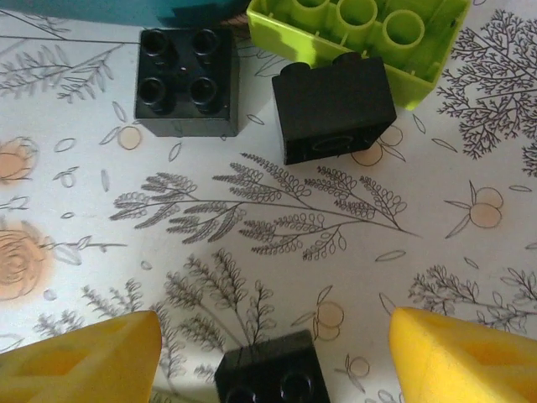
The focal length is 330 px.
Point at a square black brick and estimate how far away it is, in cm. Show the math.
Location: (185, 80)
Endpoints: (186, 28), (186, 136)
Size in the image = 136 - 28 = 108 px
Real size ≈ 3.5 cm
Distance from the camera = focal length · real size / size in the image = 330 · 3.5 / 108 = 10.7 cm
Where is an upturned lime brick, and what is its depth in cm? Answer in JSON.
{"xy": [369, 38], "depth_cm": 10.7}
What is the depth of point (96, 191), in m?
0.123
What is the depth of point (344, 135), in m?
0.096
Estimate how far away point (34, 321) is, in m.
0.119
